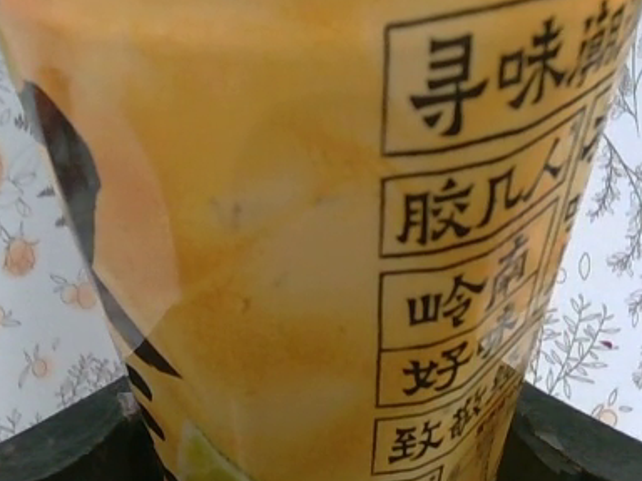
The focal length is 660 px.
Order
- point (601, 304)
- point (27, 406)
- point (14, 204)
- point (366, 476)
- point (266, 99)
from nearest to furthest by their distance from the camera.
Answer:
point (266, 99) < point (366, 476) < point (601, 304) < point (27, 406) < point (14, 204)

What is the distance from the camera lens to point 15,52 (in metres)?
0.053

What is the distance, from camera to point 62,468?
0.073 metres

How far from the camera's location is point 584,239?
28.2 centimetres

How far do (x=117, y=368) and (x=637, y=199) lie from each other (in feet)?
0.819

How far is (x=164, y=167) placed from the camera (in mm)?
51

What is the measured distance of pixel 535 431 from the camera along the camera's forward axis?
0.086m

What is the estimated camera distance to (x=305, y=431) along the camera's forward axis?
0.214ft

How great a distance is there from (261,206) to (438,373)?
26 millimetres

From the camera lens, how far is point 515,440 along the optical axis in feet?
0.291

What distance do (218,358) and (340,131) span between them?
1.03 inches

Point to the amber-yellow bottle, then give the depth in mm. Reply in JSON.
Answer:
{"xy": [296, 196], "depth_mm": 51}

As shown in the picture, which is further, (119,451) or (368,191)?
(119,451)

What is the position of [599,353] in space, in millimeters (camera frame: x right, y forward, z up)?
(117, 272, -48)

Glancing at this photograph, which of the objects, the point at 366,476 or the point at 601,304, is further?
the point at 601,304

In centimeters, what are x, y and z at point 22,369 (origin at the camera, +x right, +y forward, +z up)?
(-14.8, 32.2, -6.4)

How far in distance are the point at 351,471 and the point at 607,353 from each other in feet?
0.772

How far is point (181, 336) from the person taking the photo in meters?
0.062
